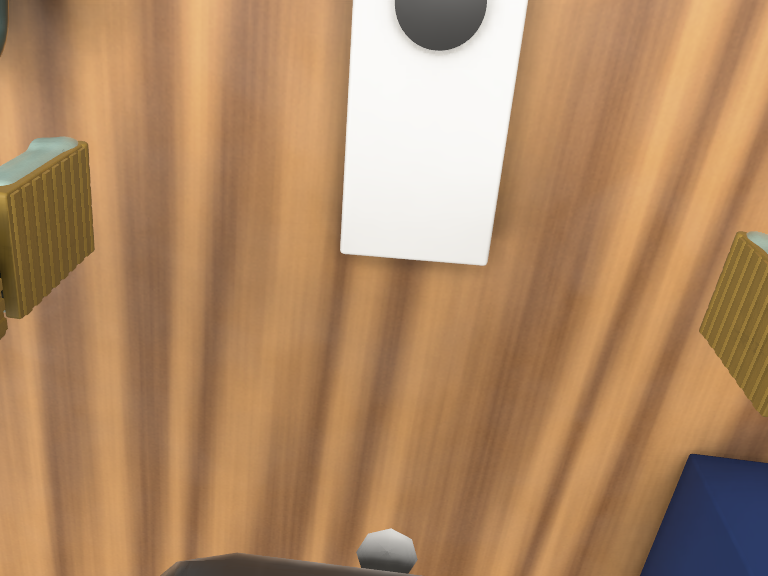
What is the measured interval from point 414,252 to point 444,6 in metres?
0.110

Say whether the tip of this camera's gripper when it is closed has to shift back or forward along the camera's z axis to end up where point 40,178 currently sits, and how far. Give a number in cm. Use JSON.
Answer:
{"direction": "back", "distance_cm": 3.4}

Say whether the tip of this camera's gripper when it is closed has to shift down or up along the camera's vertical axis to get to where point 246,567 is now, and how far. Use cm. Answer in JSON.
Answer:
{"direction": "down", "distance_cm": 2.3}

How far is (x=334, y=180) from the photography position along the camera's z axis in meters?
0.358

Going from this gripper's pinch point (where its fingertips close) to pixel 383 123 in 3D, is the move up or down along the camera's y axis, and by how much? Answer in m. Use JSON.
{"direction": "up", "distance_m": 0.057}

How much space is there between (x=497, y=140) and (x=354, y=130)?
2.45 inches

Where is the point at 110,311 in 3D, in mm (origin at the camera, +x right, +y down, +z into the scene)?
(-149, 13, 397)

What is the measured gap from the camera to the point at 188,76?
33.7 centimetres

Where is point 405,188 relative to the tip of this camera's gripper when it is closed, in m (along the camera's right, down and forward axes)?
(0.003, -0.031, 0.122)

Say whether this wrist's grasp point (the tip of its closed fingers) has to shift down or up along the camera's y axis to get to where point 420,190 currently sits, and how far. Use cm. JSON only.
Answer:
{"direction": "up", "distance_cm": 3.0}

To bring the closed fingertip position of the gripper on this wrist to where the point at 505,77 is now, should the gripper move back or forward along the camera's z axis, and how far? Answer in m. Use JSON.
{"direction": "forward", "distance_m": 0.098}

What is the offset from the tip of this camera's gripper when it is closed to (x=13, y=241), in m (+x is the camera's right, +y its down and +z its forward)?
(-0.090, 0.003, -0.041)

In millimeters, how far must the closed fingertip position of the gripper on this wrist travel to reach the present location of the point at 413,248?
135

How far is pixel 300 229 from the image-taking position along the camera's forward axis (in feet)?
1.215

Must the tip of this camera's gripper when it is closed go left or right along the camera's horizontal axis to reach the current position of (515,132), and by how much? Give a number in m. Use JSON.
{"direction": "right", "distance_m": 0.055}

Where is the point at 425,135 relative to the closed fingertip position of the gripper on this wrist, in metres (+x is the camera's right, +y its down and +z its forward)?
(0.011, -0.052, 0.110)

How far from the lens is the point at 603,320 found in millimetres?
387

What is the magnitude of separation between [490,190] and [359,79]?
7.5 cm

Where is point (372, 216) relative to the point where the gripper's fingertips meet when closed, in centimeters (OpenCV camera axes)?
(-1.2, -1.9, 12.9)

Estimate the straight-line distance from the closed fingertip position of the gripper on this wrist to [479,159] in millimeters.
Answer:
127
